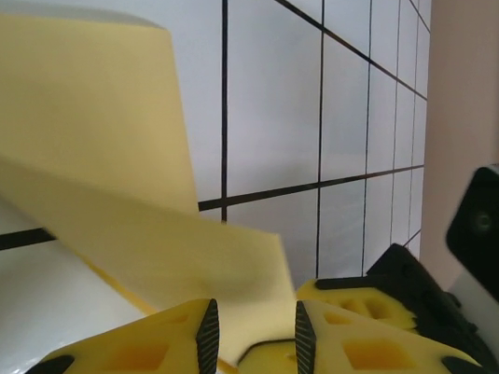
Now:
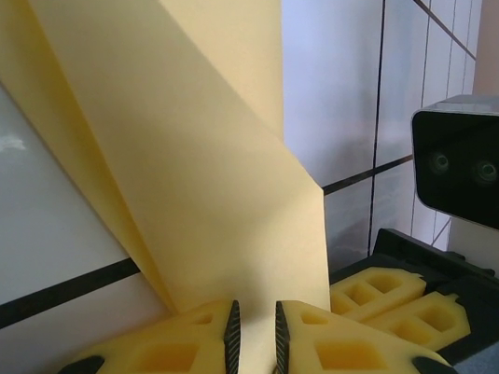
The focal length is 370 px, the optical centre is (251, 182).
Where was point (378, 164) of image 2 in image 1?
[324, 179]
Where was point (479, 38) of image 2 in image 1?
[429, 82]
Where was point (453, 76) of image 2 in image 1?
[401, 114]
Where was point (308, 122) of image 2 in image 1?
[255, 141]
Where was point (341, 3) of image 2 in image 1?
[282, 55]
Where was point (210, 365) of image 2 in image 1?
on the gripper
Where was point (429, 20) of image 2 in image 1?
[370, 66]
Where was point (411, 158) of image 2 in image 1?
[358, 180]
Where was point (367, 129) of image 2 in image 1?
[311, 151]
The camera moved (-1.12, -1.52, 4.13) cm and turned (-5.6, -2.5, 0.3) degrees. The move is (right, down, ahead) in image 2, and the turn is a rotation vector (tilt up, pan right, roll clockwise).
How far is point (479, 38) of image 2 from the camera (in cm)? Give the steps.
In image 1: (429, 82)
Lens distortion: small
Without the rotation = (429, 82) rotated by (5.6, 2.5, -0.3) degrees = (455, 38)
Shift in x = 455 − 479 = -24 px
Pixels from centre = 455 − 251 = 204 px
Depth = (focal length × move right − pixels from centre × move ahead) ÷ shift = (370 × (-1.12) − 204 × 4.13) ÷ (-24) = (-414.4 − 842.52) ÷ (-24) = -1256.92 ÷ (-24) = 52.4 cm
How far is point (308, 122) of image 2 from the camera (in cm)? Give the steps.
In image 1: (255, 141)
Lens distortion: small
Without the rotation = (255, 141) rotated by (5.6, 2.5, -0.3) degrees = (271, 104)
Shift in x = 271 − 308 = -37 px
Pixels from centre = 271 − 251 = 20 px
Depth = (focal length × move right − pixels from centre × move ahead) ÷ shift = (370 × (-1.12) − 20 × 4.13) ÷ (-37) = (-414.4 − 82.6) ÷ (-37) = -497 ÷ (-37) = 13.4 cm
